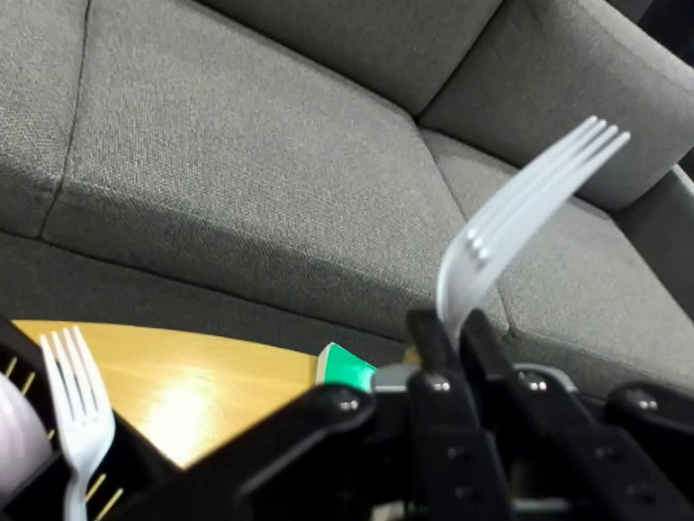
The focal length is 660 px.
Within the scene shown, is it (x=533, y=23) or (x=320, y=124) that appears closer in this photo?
(x=320, y=124)

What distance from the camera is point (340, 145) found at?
1.055 metres

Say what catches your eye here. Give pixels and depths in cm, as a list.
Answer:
- held fork (483, 246): 16.0 cm

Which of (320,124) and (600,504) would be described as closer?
(600,504)

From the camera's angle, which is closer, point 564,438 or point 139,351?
point 564,438

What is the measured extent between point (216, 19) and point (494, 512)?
1.142m

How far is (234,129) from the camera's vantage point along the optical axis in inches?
35.52

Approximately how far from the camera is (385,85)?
1295mm

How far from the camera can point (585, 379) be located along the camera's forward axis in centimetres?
115.3

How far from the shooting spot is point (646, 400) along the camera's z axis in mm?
120

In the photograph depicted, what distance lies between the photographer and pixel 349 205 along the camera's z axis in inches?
37.18

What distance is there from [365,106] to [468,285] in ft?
3.635

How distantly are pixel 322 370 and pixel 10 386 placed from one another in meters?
0.273

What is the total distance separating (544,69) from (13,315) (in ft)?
3.452

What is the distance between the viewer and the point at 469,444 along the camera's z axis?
0.100 meters

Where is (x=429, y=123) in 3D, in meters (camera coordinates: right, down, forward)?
(0.169, -0.279, 1.373)

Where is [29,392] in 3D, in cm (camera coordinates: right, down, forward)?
(-13.5, 5.6, 27.5)

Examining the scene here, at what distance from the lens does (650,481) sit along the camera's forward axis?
9.2 cm
